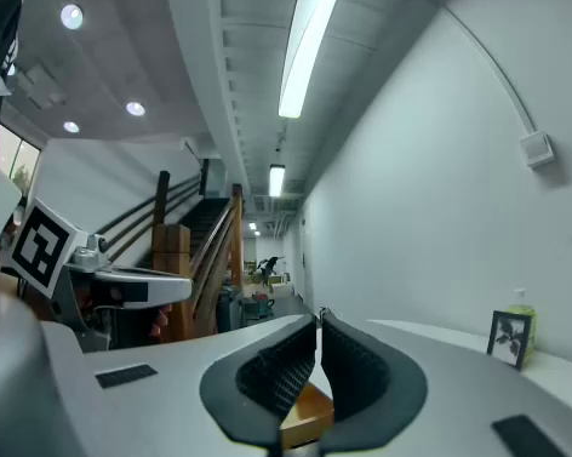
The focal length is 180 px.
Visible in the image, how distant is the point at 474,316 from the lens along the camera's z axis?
0.43 meters

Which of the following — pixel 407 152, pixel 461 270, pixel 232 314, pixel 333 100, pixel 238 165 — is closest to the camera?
pixel 461 270

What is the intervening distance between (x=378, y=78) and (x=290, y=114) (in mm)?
764

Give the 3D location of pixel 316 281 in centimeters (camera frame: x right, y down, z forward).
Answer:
(48.9, 87.7, 290.5)

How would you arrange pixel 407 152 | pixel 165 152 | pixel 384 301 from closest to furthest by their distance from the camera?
pixel 407 152, pixel 384 301, pixel 165 152

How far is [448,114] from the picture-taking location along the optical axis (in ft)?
1.69

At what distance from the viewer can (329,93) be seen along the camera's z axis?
5.010 feet

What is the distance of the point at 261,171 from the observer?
333.5 cm

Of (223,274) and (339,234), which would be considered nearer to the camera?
(339,234)

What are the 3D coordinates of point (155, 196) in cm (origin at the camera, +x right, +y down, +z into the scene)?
(-235.3, -54.3, 303.0)

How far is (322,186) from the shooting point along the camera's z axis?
2.48 metres

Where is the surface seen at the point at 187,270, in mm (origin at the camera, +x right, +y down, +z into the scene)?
(-603, 254, 1068)

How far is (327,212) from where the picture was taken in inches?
90.18

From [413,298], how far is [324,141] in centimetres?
226.3

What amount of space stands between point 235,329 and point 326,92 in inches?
117.15

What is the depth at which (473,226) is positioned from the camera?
467 mm

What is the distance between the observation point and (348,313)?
1.67 m

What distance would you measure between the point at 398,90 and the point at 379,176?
57.6 centimetres

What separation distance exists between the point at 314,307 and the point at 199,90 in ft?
11.27

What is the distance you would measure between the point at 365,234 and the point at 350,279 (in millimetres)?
521

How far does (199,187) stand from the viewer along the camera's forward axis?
16.889 ft

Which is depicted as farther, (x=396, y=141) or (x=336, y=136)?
(x=336, y=136)

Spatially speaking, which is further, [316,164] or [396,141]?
[316,164]
